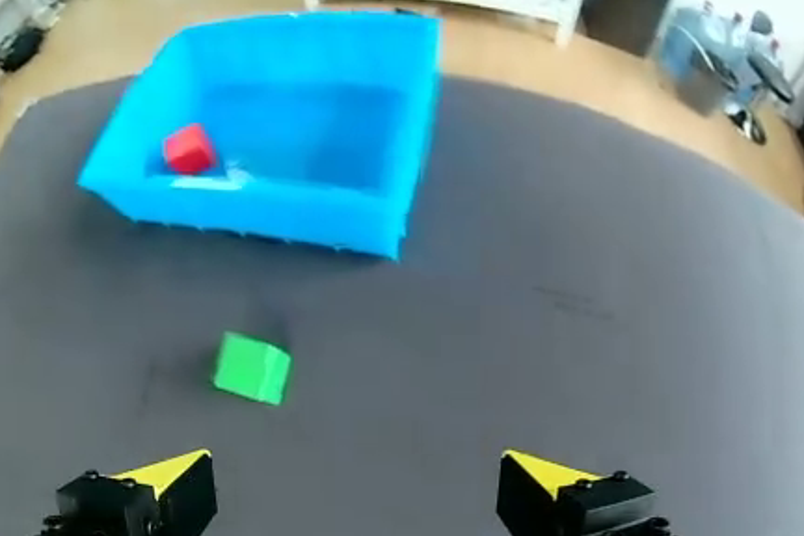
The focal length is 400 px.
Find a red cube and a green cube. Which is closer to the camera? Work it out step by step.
Red cube: at (190, 153), depth: about 25.2 cm
Green cube: at (252, 367), depth: about 20.8 cm
Compare the depths: 20.8 < 25.2
Answer: green cube
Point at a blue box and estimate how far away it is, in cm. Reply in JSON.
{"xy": [313, 103], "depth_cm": 28.9}
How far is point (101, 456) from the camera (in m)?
0.231
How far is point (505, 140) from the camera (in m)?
0.261
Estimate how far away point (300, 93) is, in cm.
29.2
